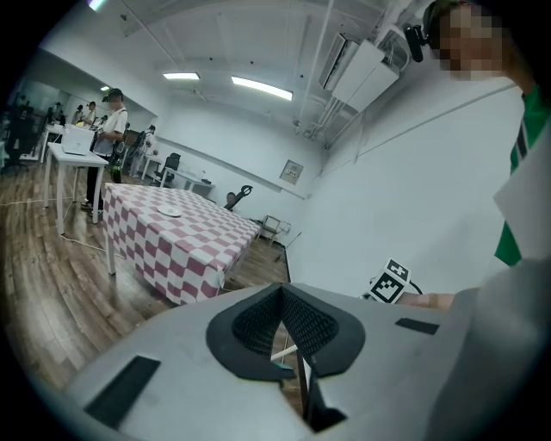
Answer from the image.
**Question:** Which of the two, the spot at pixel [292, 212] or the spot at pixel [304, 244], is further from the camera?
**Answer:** My answer is the spot at pixel [292, 212].

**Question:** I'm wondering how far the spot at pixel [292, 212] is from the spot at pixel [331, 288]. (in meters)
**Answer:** It comes to 2.53 m.

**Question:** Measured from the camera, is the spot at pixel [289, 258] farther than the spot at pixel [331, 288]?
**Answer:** Yes

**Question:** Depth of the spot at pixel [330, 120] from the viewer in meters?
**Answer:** Estimated at 2.18 m.

